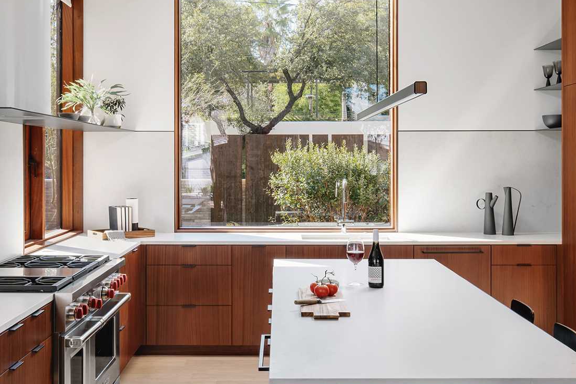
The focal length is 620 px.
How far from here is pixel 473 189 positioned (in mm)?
5420

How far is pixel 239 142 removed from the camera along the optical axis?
5.33 metres

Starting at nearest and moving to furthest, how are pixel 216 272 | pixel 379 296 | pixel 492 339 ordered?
1. pixel 492 339
2. pixel 379 296
3. pixel 216 272

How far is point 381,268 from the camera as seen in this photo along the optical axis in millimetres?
3109

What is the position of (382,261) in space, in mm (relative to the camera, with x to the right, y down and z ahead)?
(465, 343, 3202)

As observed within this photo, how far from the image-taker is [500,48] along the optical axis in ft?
17.6

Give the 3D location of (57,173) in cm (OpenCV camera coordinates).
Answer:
(-185, -15, 482)

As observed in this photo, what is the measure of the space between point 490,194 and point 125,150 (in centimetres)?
304

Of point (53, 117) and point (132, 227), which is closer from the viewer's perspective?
point (53, 117)

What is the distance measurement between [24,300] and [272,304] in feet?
3.53

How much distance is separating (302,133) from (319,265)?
183 centimetres

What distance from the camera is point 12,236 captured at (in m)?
3.65

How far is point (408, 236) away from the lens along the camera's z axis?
16.7 ft

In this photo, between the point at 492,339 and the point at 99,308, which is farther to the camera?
the point at 99,308

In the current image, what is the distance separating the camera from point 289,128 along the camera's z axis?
534 centimetres

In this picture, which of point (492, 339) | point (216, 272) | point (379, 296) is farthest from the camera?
point (216, 272)

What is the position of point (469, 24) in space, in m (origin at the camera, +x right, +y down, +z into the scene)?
(1.52, -1.42, 5.35)

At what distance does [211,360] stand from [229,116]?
2.00 meters

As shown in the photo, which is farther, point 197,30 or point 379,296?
point 197,30

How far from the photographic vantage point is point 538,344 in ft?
7.23

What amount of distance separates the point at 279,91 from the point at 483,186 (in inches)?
74.8

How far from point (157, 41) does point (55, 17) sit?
849 millimetres

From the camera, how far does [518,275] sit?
4.87m
